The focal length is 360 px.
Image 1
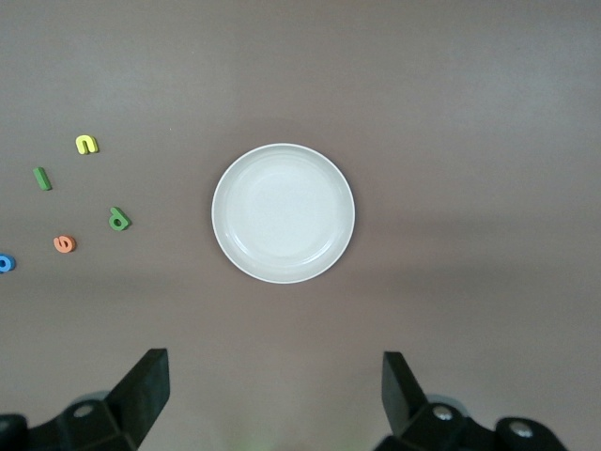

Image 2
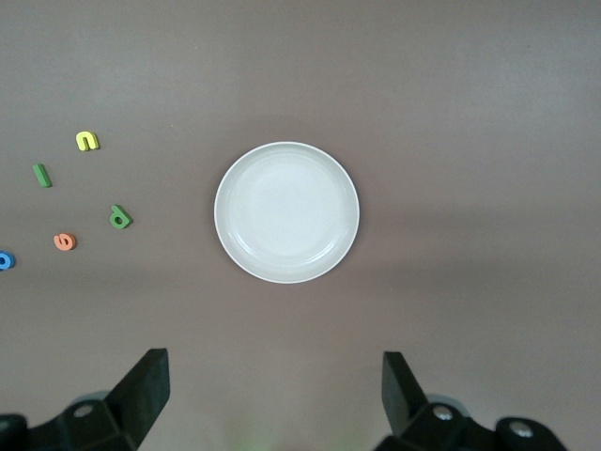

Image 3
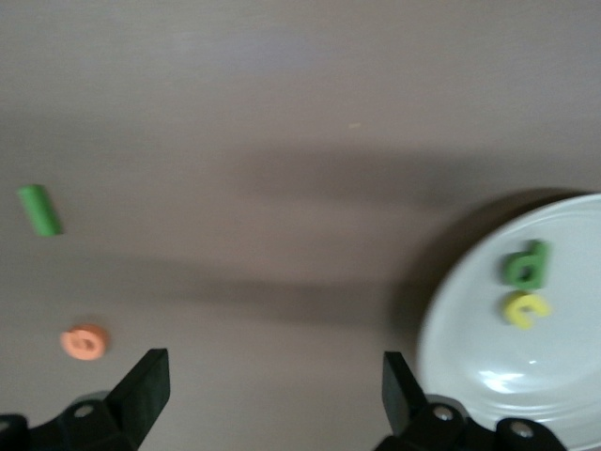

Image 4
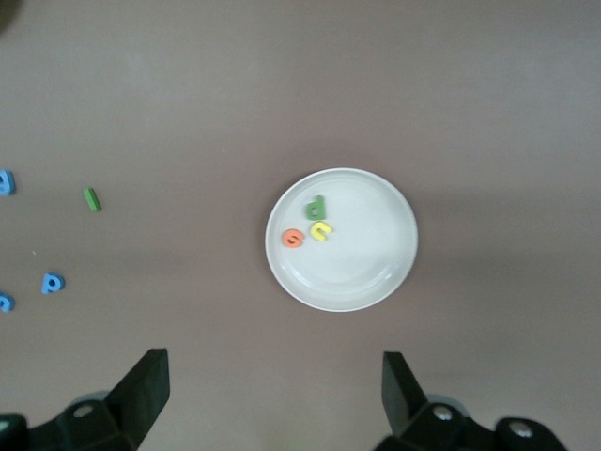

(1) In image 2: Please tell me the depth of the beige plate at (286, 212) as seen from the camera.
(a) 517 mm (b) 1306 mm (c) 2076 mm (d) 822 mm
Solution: (a) 517 mm
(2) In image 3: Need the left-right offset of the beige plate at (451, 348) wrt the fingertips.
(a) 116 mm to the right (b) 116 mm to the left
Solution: (a) 116 mm to the right
